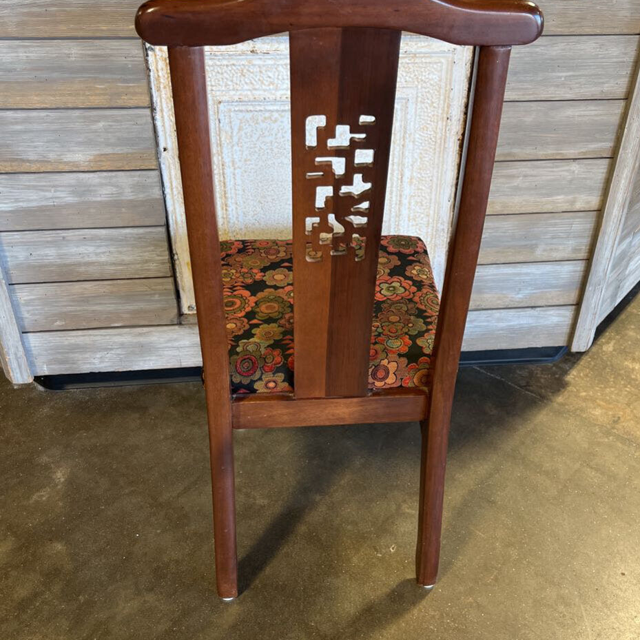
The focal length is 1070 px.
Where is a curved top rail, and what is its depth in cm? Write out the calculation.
Position in the image: (338, 10)
Opposite edges: (138, 13), (541, 13)
Size in the image = 541 - 138 = 403 px
True size ≈ 53.4 cm
Depth = focal length * true size / size in the image = 1070 * 53.4 / 403 = 141.8 cm
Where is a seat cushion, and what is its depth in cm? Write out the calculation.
Position in the image: (275, 303)
Opposite edges: (225, 313), (437, 315)
Size in the image = sqrt((437 - 225)^2 + (315 - 313)^2) = 212 px
True size ≈ 37.3 cm
Depth = focal length * true size / size in the image = 1070 * 37.3 / 212 = 188.3 cm
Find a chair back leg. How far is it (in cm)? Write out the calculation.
Position in the image: (224, 501)
Opposite edges: (207, 391), (228, 599)
Size in the image = sqrt((228 - 207)^2 + (599 - 391)^2) = 209 px
True size ≈ 36.6 cm
Depth = focal length * true size / size in the image = 1070 * 36.6 / 209 = 187.4 cm
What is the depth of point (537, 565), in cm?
207.5
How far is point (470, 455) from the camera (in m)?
2.327
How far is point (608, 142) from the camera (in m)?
2.304
